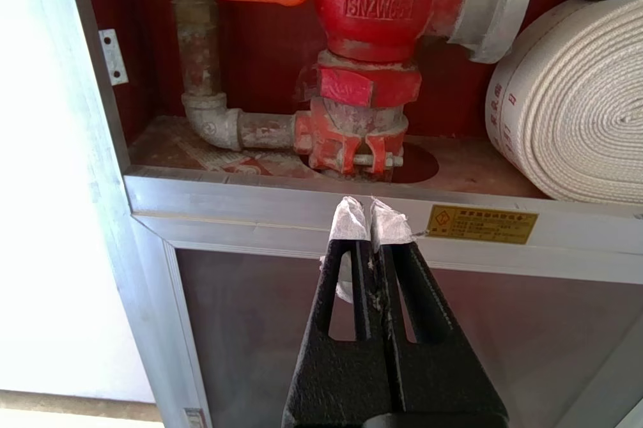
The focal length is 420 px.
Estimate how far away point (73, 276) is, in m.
0.746
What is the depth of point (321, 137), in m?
0.391
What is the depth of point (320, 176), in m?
0.406
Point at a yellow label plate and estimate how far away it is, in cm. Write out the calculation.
Location: (482, 224)
Opposite edges: (427, 219), (533, 228)
Size in the image = √((533 − 427)² + (228 − 219)²) = 106 px
Real size ≈ 9.5 cm
Depth = focal length × real size / size in the image = 420 × 9.5 / 106 = 37.6 cm
